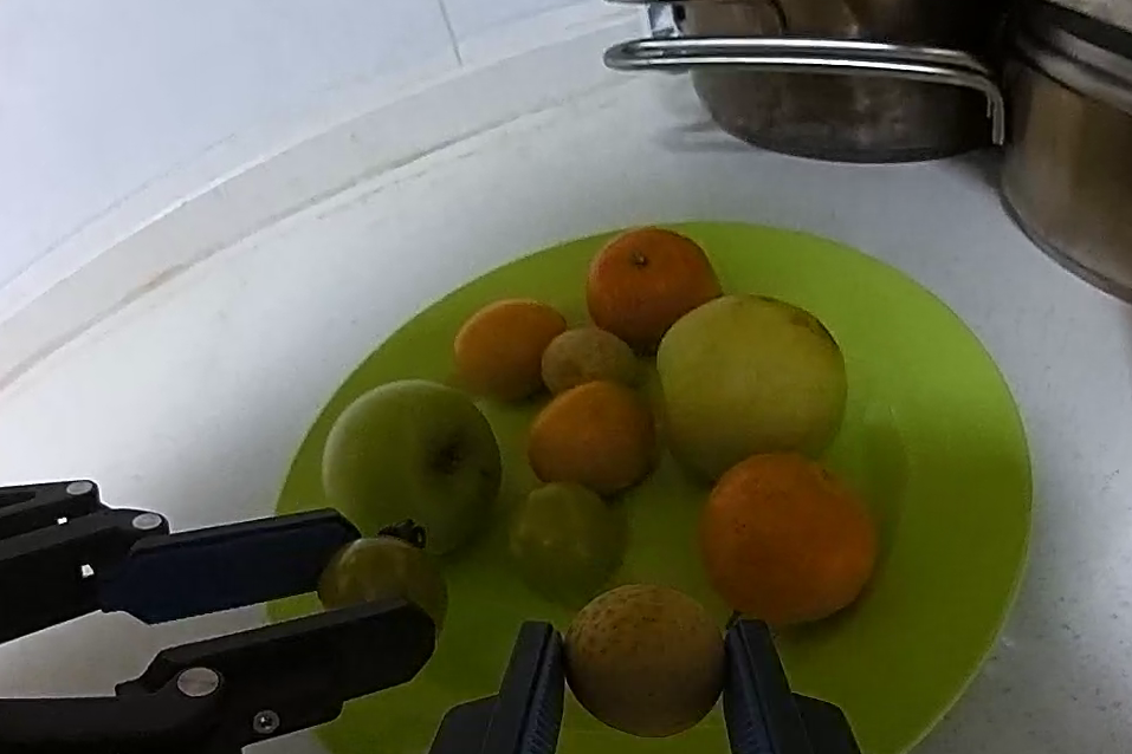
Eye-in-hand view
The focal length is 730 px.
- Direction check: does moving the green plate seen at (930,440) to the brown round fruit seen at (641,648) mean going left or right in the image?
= left
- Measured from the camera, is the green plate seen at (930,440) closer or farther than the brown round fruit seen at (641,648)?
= farther
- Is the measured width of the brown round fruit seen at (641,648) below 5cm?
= Yep.
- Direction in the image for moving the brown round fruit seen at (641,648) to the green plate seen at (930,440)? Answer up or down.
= up
